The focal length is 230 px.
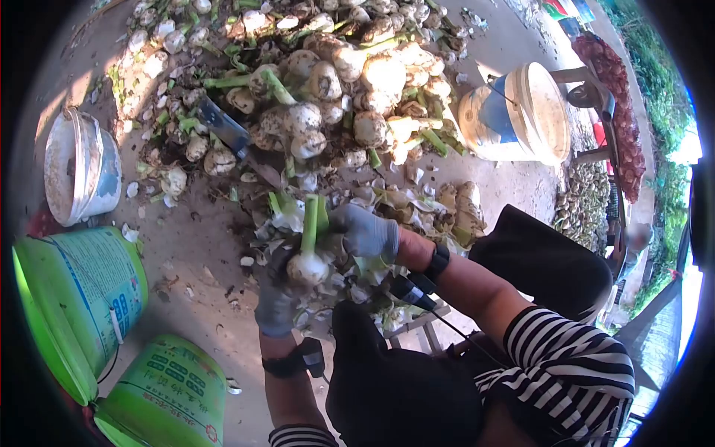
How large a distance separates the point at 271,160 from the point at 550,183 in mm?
1164

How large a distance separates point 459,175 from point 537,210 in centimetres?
53.1

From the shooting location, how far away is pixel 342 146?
1.116 feet

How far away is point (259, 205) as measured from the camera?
0.449m

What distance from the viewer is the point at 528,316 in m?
0.196

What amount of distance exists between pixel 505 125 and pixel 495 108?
47mm

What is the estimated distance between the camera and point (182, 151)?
35.4cm

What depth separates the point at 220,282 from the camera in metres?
0.425

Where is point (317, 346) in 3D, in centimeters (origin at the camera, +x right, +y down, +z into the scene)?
(-6.6, 20.1, 30.7)

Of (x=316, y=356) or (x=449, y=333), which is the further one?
(x=449, y=333)

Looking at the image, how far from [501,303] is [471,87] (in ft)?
2.115

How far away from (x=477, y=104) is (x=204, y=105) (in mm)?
617

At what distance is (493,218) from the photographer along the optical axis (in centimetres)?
65.7

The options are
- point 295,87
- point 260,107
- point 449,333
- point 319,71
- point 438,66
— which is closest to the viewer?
point 319,71

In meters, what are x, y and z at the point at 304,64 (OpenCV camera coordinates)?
(-0.086, -0.234, 0.289)

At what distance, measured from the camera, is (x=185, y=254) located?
1.295 ft

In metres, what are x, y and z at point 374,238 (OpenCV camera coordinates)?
(0.018, 0.029, 0.289)

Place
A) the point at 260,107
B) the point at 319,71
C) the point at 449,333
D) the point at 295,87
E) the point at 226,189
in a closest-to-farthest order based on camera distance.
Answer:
1. the point at 319,71
2. the point at 295,87
3. the point at 260,107
4. the point at 226,189
5. the point at 449,333

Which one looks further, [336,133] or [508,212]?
[508,212]

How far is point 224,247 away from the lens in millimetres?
425

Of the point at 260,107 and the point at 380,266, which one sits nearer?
the point at 260,107

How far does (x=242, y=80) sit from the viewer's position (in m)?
0.304

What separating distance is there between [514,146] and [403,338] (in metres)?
0.600
